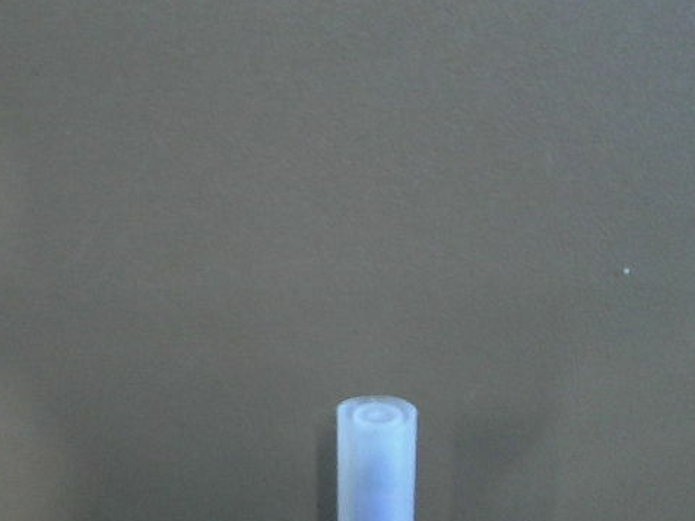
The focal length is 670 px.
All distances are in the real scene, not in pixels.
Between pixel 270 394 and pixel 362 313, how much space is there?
3.0cm

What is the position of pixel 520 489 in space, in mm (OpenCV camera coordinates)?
(41, 55, 163)

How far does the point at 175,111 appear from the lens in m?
0.144

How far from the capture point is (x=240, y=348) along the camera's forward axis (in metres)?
0.156

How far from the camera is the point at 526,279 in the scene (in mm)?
152

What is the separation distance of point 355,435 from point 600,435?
64 mm

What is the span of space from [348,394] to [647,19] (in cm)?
10.2

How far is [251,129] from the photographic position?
145 mm

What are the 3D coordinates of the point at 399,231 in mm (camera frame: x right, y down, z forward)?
(11, -6, 150)

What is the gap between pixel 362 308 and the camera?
0.504ft

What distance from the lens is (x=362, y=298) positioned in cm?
15.3

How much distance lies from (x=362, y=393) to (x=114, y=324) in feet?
0.197

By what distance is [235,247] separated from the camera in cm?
15.1

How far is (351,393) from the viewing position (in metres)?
0.158

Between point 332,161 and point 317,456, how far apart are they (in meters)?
0.070

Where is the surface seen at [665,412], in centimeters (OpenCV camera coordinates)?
(7.3, 3.5, 15.9)

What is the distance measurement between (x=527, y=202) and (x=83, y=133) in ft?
0.321

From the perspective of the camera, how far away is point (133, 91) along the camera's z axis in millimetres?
144
